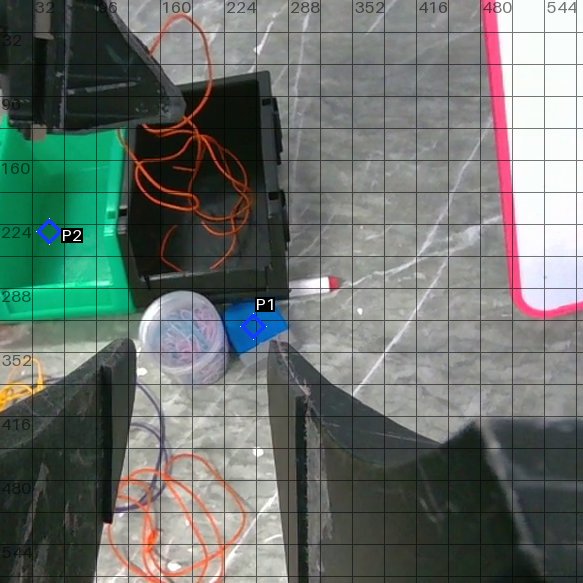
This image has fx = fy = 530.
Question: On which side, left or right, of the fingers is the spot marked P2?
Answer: left

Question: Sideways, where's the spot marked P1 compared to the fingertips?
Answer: 2.9 cm right

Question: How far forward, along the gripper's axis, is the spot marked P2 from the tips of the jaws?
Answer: 28.1 cm

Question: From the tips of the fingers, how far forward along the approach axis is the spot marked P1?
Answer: 15.1 cm

